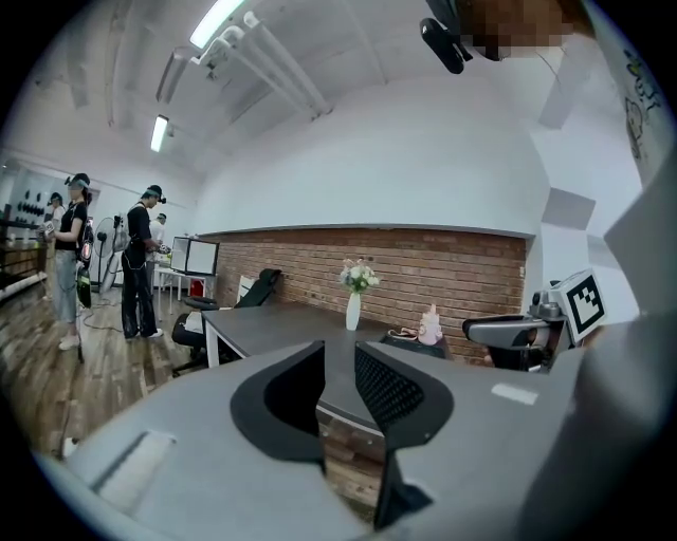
Measured in 3D, the distance from the spot at (341, 351) to the spot at (230, 202) is 252 cm.
Of the spot at (337, 393) and the spot at (287, 125), the camera is closer to the spot at (337, 393).
The image puts the spot at (474, 268) at a depth of 82 cm.
For the spot at (435, 157) versus the spot at (230, 202), the deeper object is the spot at (230, 202).
The distance from the spot at (435, 157) to the spot at (474, 268) is 76 cm.
